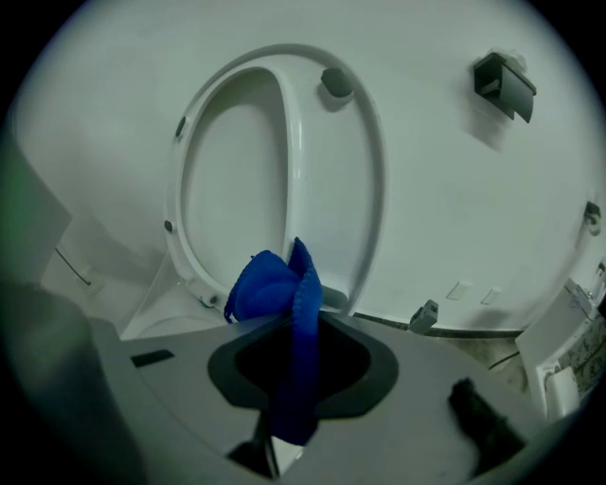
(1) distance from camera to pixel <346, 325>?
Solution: Approx. 3.1 in.
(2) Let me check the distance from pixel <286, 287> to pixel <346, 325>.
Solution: Approx. 2.1 in.
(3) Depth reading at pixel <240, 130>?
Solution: Approx. 6.0 in.
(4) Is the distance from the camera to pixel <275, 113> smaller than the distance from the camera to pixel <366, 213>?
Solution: Nope.
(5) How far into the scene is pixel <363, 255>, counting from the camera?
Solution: Approx. 4.4 in.
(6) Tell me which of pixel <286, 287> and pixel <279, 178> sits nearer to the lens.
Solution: Pixel <286, 287>.
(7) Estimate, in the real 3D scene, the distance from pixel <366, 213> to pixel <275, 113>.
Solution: Approx. 5.7 in.
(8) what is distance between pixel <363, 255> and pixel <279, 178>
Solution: Approx. 4.4 in.
